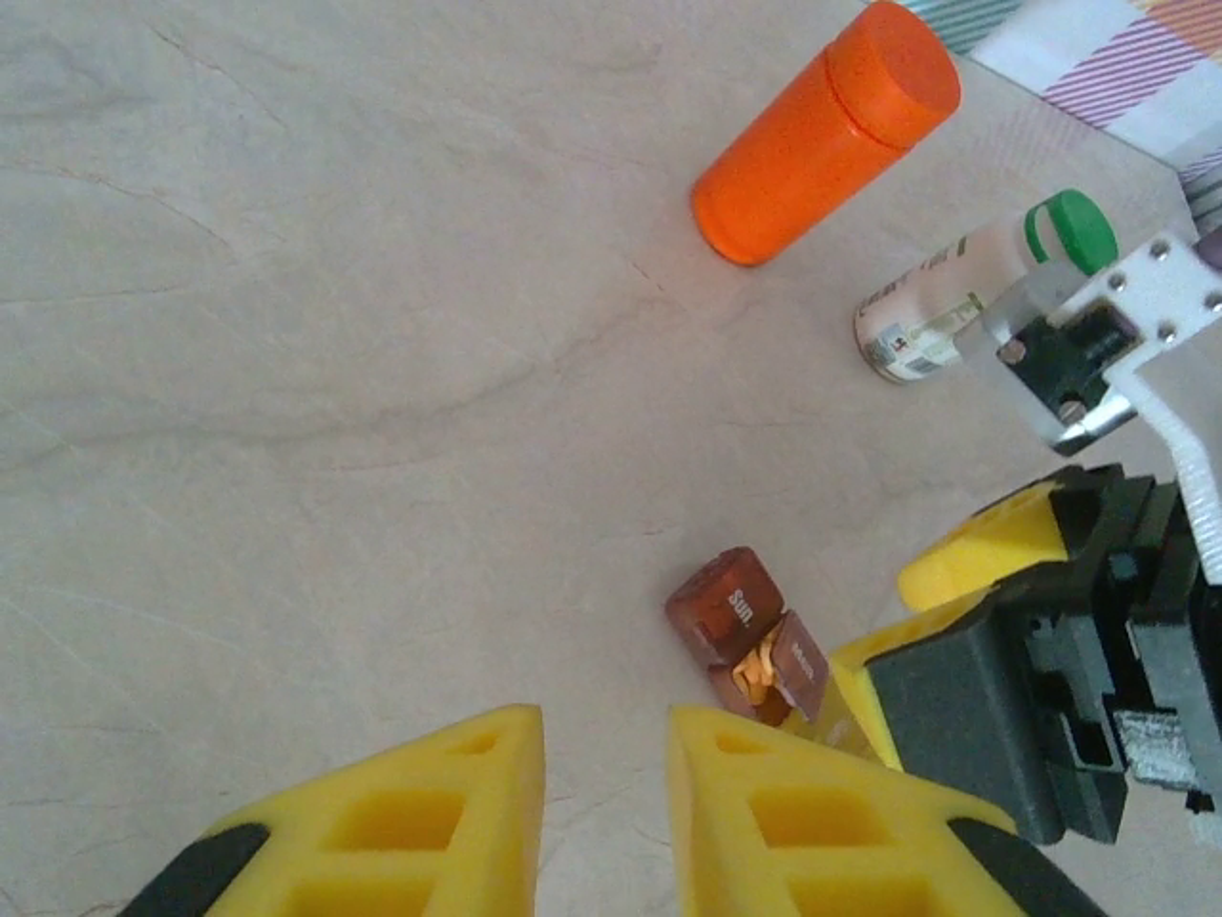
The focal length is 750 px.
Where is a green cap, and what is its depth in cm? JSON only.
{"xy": [1083, 230], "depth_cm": 30.1}
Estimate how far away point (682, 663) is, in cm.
27.5
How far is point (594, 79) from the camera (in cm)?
34.7
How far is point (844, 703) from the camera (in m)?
0.233
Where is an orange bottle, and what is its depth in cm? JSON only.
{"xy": [881, 86], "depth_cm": 26.3}
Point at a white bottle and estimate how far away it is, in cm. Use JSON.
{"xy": [905, 325], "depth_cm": 35.6}
